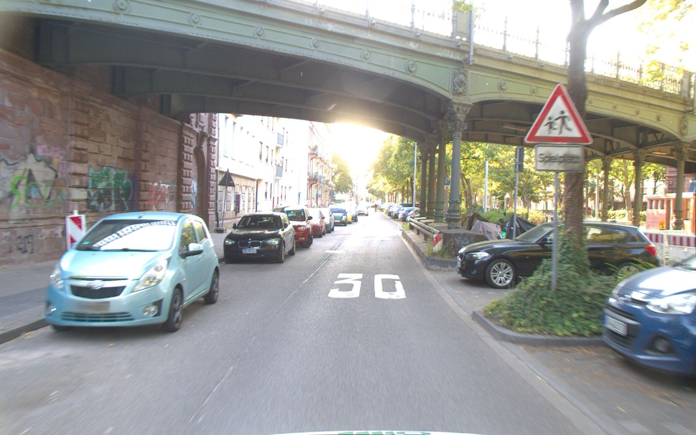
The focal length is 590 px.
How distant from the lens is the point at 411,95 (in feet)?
70.1

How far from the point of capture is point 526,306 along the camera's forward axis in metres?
7.58

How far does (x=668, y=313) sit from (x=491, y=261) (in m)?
7.05

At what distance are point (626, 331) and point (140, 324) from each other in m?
5.48

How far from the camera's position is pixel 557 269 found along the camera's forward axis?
26.1 ft

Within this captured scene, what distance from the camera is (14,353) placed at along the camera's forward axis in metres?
6.58

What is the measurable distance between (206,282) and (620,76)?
19.6 metres

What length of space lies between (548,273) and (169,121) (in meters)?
16.9

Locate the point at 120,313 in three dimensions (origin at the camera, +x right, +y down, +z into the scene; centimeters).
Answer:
(-281, 114, 703)

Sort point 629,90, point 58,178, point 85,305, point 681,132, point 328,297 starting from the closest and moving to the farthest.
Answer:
1. point 85,305
2. point 328,297
3. point 58,178
4. point 629,90
5. point 681,132

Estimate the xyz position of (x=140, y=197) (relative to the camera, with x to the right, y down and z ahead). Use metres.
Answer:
(-6.96, -0.50, 19.08)

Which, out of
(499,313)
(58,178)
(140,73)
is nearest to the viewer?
(499,313)

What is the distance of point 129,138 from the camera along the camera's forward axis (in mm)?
18536

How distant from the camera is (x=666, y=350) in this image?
531 centimetres

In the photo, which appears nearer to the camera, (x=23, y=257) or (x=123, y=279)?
(x=123, y=279)

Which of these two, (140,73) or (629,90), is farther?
(629,90)

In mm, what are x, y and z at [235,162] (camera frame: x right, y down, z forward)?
(-6812, -2853, 33789)

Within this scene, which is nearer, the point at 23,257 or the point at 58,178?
the point at 23,257

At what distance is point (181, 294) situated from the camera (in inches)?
309

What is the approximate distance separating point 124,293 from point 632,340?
5.64 meters

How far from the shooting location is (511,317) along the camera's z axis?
760 centimetres

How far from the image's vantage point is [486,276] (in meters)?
12.6

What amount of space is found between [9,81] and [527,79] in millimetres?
15241
